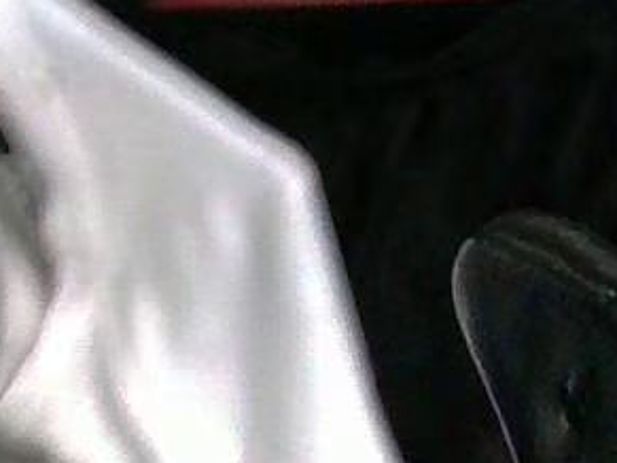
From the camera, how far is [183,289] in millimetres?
352

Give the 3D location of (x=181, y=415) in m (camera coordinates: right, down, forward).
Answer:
(-0.057, 0.082, 0.384)

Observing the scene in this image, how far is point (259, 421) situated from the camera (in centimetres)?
37.4

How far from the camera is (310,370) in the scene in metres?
0.351

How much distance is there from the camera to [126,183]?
33.7 cm

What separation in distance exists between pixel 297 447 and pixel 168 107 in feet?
0.516

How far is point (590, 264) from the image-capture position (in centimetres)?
8.7

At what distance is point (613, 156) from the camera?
0.429 metres

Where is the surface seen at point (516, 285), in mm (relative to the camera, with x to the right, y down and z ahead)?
(21, 6, 95)

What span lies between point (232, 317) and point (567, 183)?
19.1cm

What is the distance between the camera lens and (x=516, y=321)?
96 millimetres

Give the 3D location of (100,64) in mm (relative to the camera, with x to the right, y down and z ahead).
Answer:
(-77, -62, 312)

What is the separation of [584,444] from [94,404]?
329mm

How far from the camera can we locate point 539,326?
9.1 cm

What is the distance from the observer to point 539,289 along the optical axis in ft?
0.297
